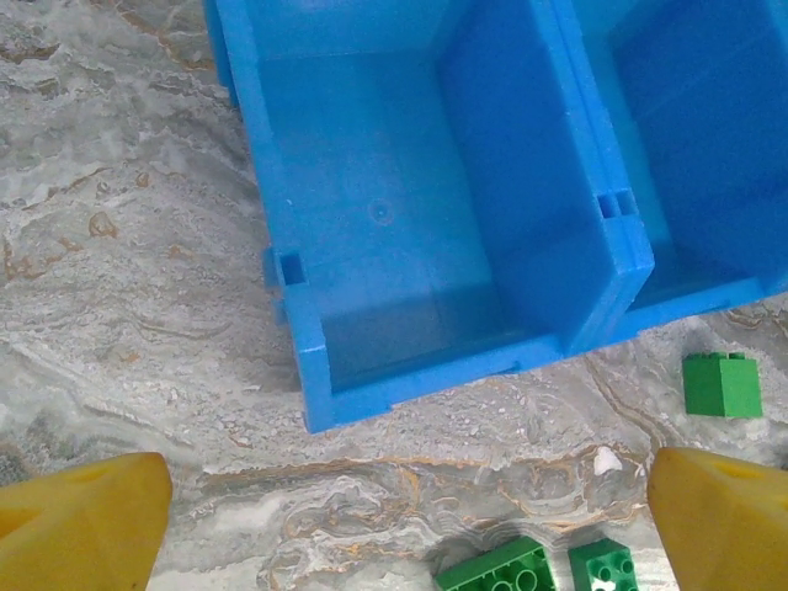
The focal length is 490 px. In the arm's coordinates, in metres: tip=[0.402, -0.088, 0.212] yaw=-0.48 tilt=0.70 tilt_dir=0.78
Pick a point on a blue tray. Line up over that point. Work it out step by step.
Blue tray: at (507, 185)
Going straight down, the gripper lands at: (332, 433)
Offset right in the picture ≈ 0.097 m
Offset up in the picture ≈ 0.138 m
Picture right, in the arm's axes = (cos(yaw), sin(yaw)) = (cos(-0.48), sin(-0.48)) = (0.887, -0.462)
Picture up, in the arm's axes = (-sin(yaw), cos(yaw)) = (0.462, 0.887)
Move = offset right × picture right + offset up × picture up = 0.097 × (0.887, -0.462) + 0.138 × (0.462, 0.887) = (0.150, 0.078) m
Goal = tip + move = (0.402, -0.088) + (0.150, 0.078) = (0.552, -0.010) m
Length of the move = √(0.150² + 0.078²) = 0.169 m
Already lined up (within 0.02 m)? 0.169 ≥ 0.02, so no
